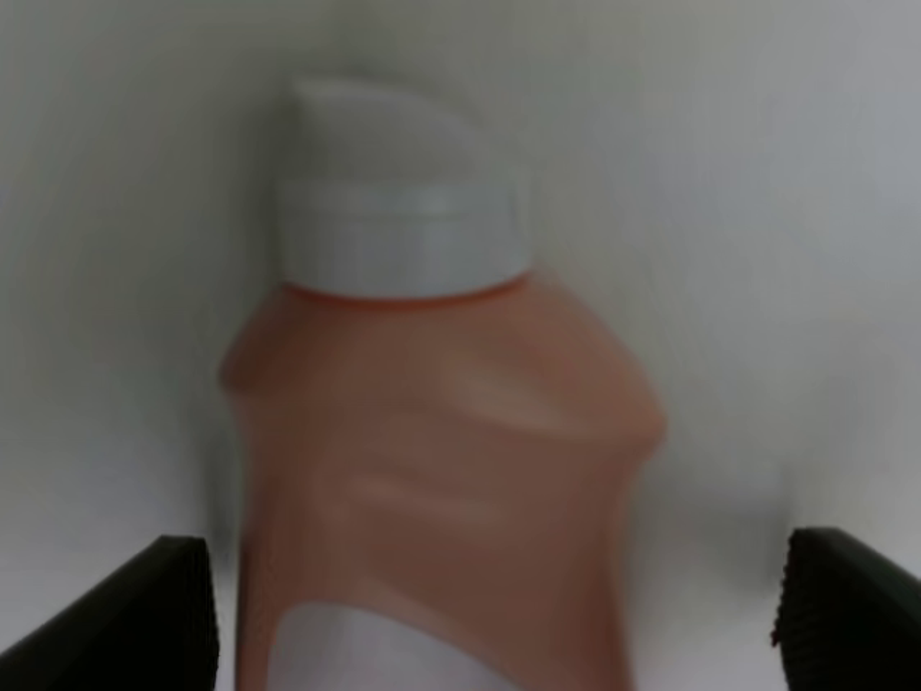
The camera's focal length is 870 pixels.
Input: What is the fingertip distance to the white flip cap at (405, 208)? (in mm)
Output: 51 mm
